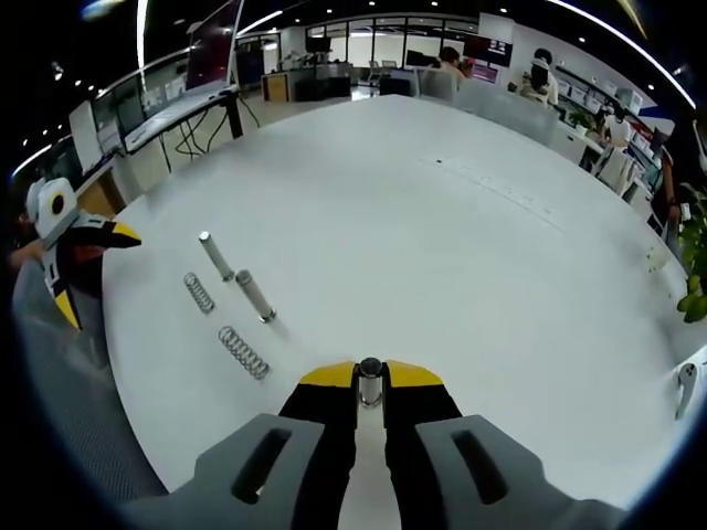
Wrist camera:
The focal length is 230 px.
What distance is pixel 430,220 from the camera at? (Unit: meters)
about 0.273 meters
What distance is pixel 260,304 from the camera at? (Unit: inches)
about 6.5 inches
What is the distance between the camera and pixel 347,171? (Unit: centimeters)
about 34.8 centimeters
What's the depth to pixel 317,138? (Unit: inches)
about 17.9 inches
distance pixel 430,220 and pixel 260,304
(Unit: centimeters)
about 21.0 centimeters
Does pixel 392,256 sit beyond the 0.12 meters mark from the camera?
yes
